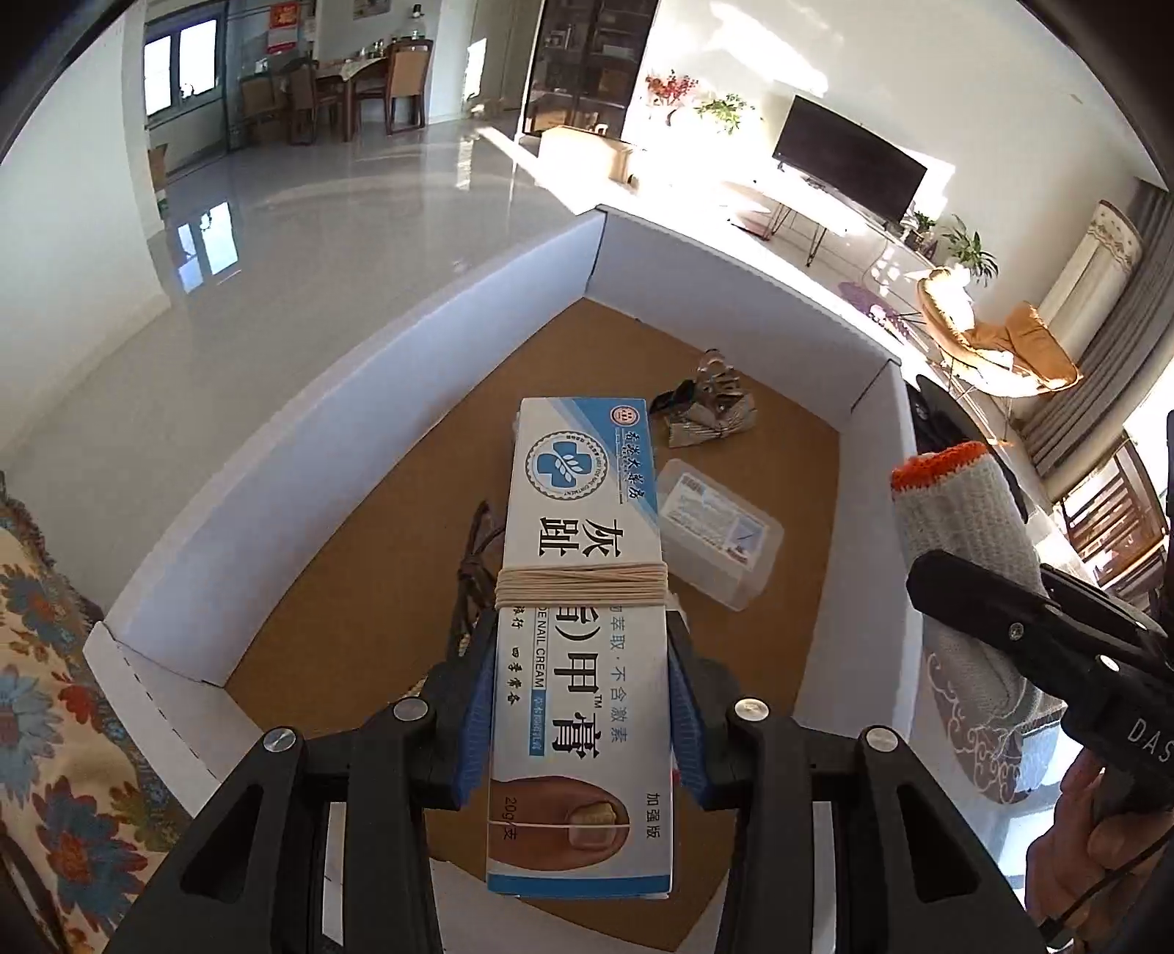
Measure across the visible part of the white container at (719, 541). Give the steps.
Real span ~ 6.1 cm
Opposite edges: (681, 579), (734, 493)
Span in the image = sqrt((734 - 681)**2 + (579 - 493)**2) = 101 px
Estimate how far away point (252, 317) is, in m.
1.11
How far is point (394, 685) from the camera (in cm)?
20.5
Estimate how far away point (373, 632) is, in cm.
21.8
